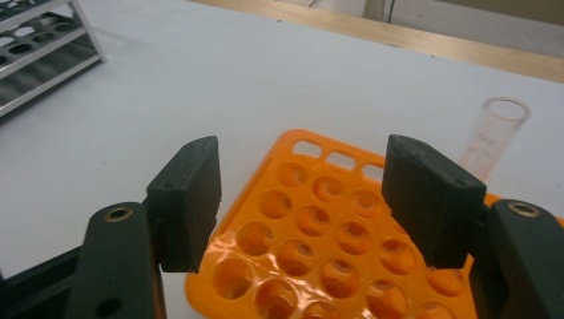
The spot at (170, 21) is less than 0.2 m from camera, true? No.
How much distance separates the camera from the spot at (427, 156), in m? About 0.084 m.
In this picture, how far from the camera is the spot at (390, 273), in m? About 0.136 m.
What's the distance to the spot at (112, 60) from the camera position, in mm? About 328 mm.
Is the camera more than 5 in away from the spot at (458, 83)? Yes.
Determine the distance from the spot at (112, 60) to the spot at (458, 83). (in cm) About 38.4 cm.
